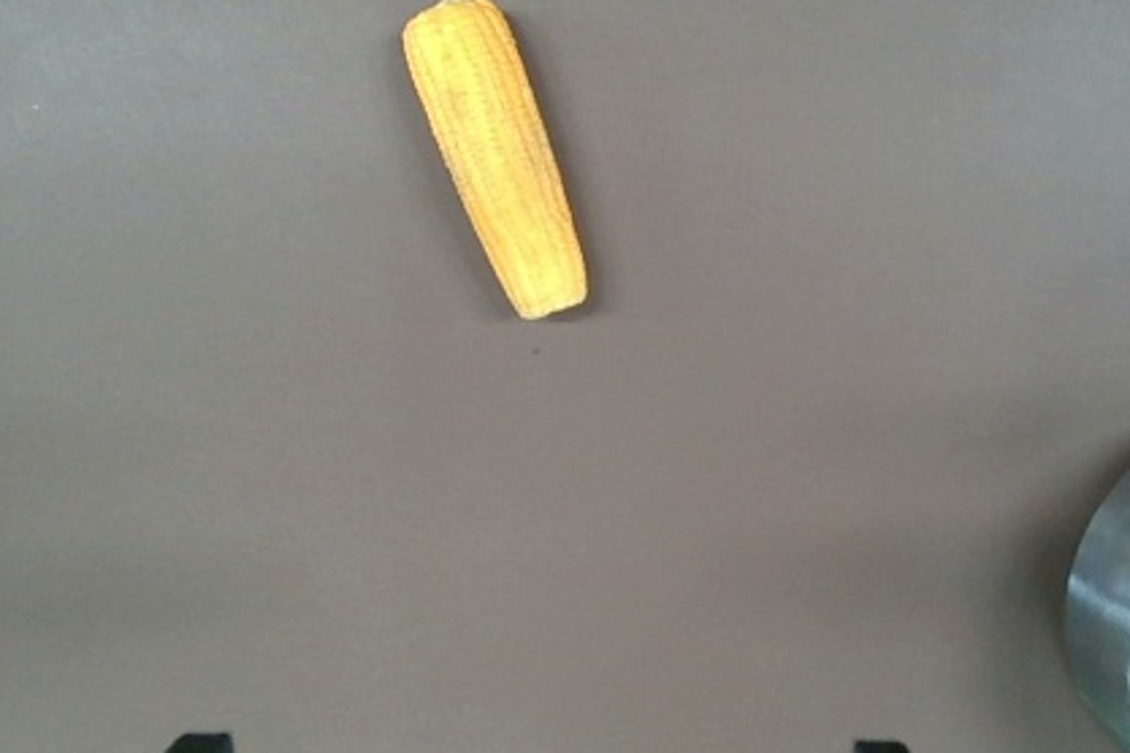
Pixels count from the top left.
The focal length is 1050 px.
The estimate for the length of the corn is 152 mm.
